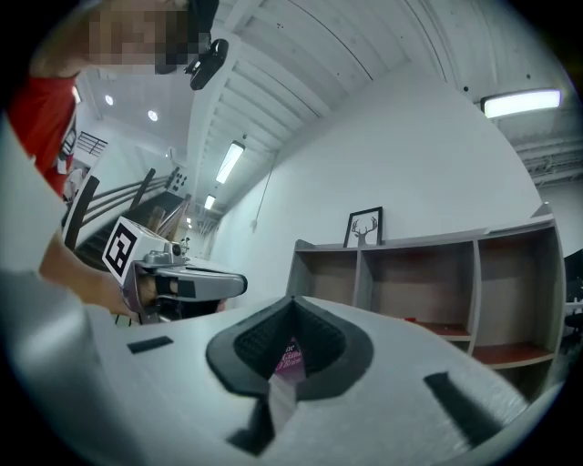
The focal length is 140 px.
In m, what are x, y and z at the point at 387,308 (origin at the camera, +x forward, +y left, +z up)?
(0.358, -0.313, -0.261)

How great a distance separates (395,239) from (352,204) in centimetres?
27.2

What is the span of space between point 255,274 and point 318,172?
0.987 metres

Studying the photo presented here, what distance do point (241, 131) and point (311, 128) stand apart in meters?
1.079

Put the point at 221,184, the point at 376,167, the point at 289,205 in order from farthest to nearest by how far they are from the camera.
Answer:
the point at 221,184 > the point at 289,205 > the point at 376,167

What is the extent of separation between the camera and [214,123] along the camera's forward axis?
157.1 centimetres

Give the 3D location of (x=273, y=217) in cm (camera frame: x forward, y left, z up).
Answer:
(125.5, 16.9, 10.5)

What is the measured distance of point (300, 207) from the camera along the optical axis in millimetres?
972

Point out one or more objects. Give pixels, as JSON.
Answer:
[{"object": "pink book", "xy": [291, 358]}]

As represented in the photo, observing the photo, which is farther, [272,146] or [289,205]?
[272,146]

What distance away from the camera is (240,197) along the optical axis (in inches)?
113.07

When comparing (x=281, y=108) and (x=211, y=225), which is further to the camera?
(x=211, y=225)

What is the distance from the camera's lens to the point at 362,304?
14.31 inches

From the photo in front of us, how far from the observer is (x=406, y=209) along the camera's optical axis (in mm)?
420

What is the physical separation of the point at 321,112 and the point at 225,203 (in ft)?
12.336

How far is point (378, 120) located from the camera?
0.637 metres

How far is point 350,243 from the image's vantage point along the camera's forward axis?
524 mm

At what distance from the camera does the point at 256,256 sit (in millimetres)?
1258
